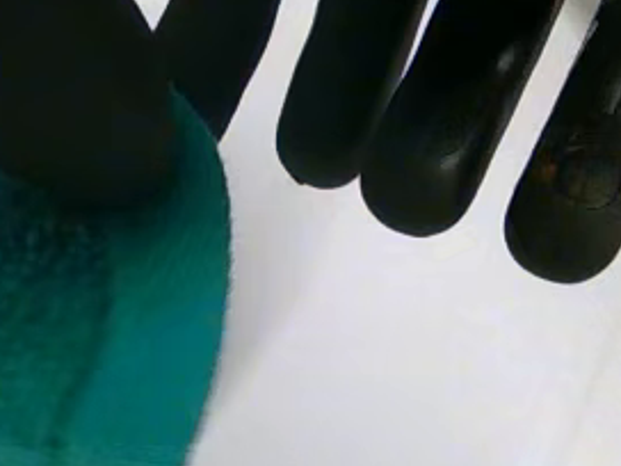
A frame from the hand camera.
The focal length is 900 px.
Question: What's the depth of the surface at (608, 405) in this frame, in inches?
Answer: 17.8 in from the camera.

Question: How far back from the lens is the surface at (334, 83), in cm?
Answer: That's 14.0 cm.

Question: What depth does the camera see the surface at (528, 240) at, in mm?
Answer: Maybe 121 mm.

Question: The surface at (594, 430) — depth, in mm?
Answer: Approximately 435 mm.

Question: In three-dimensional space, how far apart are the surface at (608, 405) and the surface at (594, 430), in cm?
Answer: ~2.4 cm

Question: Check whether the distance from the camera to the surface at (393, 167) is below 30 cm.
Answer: Yes

